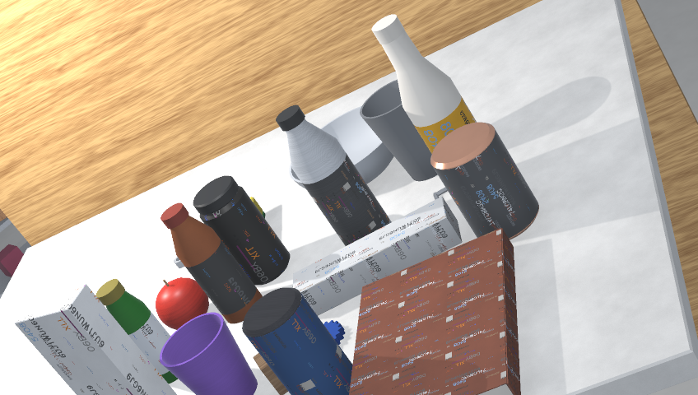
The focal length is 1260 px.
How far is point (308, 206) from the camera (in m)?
1.623
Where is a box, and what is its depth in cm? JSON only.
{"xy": [378, 256], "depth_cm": 135.7}
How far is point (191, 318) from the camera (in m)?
1.500
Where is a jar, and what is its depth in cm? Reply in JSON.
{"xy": [242, 230], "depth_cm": 147.5}
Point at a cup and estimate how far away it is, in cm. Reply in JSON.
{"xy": [212, 363], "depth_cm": 129.2}
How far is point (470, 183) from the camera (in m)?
1.269
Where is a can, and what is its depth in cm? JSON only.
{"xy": [297, 345], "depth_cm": 118.3}
